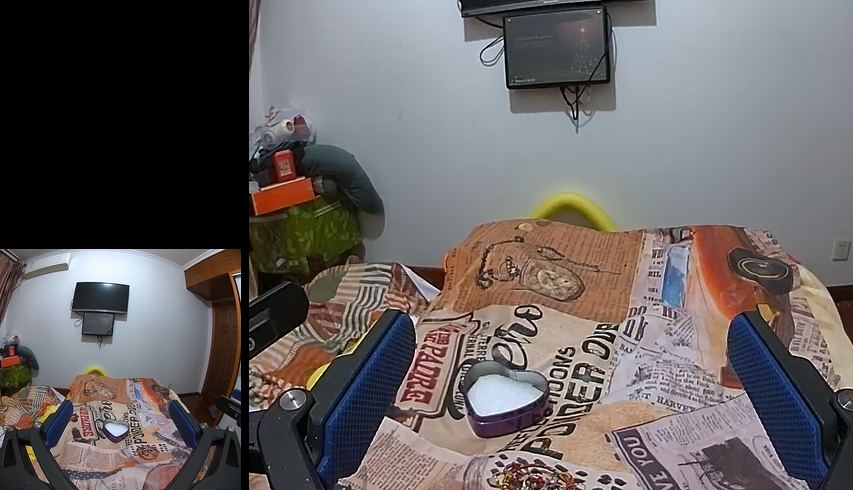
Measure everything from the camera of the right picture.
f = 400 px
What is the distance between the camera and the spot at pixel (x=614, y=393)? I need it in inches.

about 17.9 inches

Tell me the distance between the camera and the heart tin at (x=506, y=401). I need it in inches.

about 17.1 inches

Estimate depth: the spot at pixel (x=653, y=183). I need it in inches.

about 60.3 inches

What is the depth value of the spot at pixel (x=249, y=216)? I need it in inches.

about 56.0 inches

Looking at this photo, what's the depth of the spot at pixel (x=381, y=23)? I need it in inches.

about 58.9 inches

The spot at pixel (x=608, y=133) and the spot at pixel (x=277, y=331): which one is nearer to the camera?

the spot at pixel (x=277, y=331)

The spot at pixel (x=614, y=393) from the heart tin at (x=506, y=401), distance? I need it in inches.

about 5.0 inches

